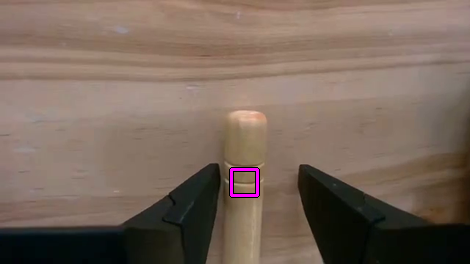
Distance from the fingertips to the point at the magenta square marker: 2cm.
